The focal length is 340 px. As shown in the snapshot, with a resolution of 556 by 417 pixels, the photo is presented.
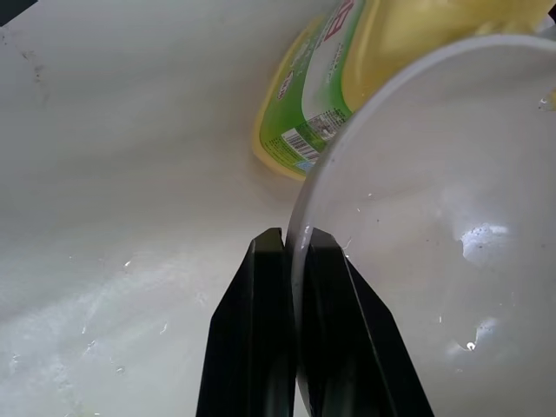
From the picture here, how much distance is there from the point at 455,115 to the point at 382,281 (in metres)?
0.063

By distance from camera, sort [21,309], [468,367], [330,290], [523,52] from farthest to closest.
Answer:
[21,309] → [468,367] → [523,52] → [330,290]

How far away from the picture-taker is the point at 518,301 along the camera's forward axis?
13.7 cm

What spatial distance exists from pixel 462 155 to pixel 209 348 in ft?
0.362

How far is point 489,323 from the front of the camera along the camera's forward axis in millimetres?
137

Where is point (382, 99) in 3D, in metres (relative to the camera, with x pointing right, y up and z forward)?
(0.026, 0.026, 0.080)

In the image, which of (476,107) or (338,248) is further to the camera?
(476,107)

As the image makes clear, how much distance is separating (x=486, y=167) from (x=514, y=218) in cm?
2.6

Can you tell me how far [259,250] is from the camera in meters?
0.074

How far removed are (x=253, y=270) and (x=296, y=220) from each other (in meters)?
0.019

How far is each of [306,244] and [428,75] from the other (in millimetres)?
53

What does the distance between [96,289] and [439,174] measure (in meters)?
0.233

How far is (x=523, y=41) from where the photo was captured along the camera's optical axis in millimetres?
84

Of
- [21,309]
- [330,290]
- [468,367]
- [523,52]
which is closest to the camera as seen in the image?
[330,290]

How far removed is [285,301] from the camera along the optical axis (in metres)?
0.065

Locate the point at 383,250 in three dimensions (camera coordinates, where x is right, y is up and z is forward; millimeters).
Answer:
(41, -16, 127)

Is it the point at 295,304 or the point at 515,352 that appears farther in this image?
the point at 515,352

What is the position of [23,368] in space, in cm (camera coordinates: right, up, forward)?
(-16.5, -10.6, 22.3)

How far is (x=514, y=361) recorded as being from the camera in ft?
0.437

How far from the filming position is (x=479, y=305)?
13.7cm

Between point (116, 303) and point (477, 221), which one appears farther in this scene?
point (116, 303)

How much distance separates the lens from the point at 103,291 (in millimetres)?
246

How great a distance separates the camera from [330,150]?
0.266ft
